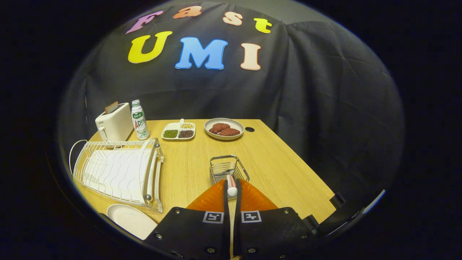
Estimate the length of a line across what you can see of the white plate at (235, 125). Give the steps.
True span ≈ 18.6 cm
Edge pixels: (204, 128), (243, 128)
Span in the image = 243 - 204 = 39 px
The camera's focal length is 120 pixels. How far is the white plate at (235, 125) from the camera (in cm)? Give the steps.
Depth = focal length * true span / span in the image = 120 * 18.6 / 39 = 57.2 cm
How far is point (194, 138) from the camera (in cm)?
48.7
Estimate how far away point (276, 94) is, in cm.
96.1
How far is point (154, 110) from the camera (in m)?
0.679
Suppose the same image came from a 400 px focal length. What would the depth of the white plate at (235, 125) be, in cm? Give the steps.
Depth = focal length * true span / span in the image = 400 * 18.6 / 39 = 190.8 cm
